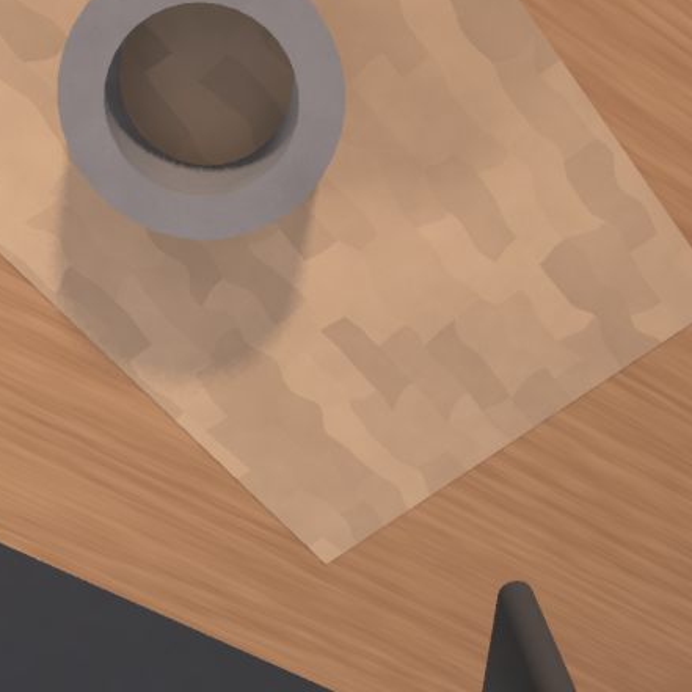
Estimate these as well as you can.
- From the jaws, how far left or right is the spot at x=662, y=349?
(A) 221 mm to the left
(B) 221 mm to the right
- B
- How far am I from the roll of tape at pixel x=165, y=178, measured at the fingertips?
(A) 602 mm
(B) 158 mm
(C) 1175 mm
(D) 308 mm
- D
- How much more must the gripper move forward for its fingers to be level with the spot at x=662, y=349?
(A) 501 mm
(B) 344 mm
(C) 236 mm
- B
